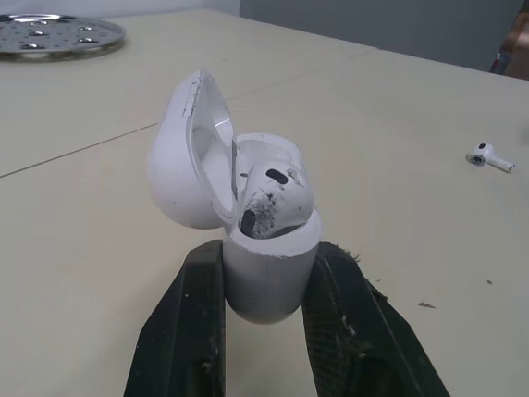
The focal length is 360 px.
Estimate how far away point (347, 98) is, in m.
0.366
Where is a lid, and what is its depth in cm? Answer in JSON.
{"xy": [190, 162], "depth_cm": 6.3}
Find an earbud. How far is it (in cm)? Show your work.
Location: (276, 205)
Opposite edges: (244, 195), (312, 208)
Apparent size = sqrt((312 - 244)**2 + (208 - 195)**2) = 69 px
True size ~ 1.4 cm
Distance from the camera = focal length * true size / apparent size = 360 * 1.4 / 69 = 7.3 cm
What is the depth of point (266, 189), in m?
0.070
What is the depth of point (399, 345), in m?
0.062
